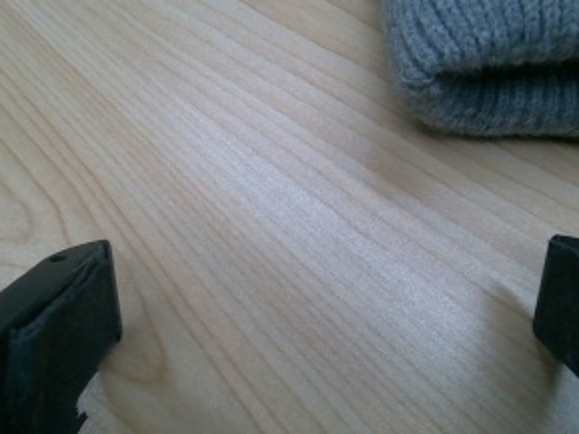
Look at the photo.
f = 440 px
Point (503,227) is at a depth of 11.0 cm.
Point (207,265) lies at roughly 10.5 cm from the camera.
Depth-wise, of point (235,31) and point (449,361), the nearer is point (449,361).
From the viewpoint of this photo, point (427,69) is 9.7 cm away.
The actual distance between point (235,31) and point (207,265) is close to 8.1 cm.
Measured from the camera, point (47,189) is 11.4 cm away.
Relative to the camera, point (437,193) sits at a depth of 11.4 cm.
